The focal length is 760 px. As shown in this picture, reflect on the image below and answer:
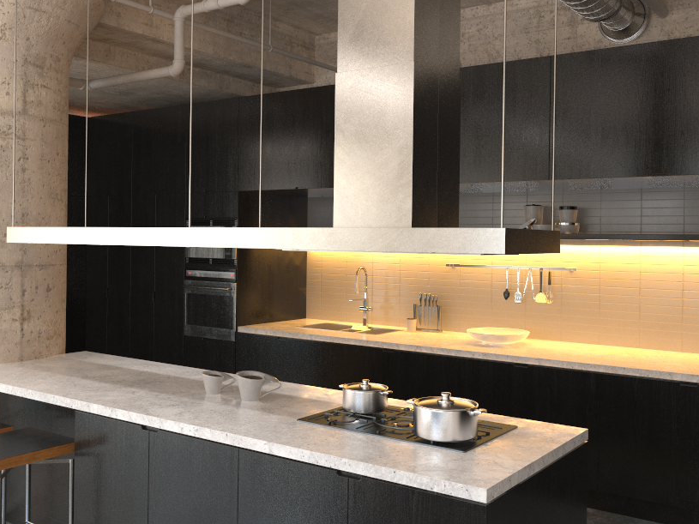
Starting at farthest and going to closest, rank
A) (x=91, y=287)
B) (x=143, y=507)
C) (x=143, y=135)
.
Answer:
(x=91, y=287) > (x=143, y=135) > (x=143, y=507)

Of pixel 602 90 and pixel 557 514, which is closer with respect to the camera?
pixel 557 514

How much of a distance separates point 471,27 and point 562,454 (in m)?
4.56

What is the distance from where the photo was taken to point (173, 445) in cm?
330

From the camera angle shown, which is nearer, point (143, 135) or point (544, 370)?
point (544, 370)

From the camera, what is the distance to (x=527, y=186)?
5764 mm

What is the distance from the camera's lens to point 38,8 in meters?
4.70

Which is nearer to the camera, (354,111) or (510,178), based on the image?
(354,111)

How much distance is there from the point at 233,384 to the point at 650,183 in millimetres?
3193

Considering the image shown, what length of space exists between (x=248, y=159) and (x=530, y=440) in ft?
14.3

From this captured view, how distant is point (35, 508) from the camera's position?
4.50 m

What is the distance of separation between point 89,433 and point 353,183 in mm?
1780

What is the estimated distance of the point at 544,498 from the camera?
9.38 feet

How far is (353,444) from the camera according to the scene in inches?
117

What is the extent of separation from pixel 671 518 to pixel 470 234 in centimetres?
308

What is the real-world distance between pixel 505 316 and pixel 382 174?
3.73m

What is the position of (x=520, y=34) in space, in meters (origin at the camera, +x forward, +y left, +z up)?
(6.34, -1.43, 1.91)

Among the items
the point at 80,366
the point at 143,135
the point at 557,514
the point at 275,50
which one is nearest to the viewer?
the point at 557,514

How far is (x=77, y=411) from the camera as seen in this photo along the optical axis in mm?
3699

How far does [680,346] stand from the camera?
563 cm

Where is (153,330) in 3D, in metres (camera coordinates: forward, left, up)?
(7.52, 1.92, -0.67)

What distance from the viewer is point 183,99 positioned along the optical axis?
7.77 metres

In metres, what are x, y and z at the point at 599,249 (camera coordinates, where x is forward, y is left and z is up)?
(5.97, -1.97, 0.10)
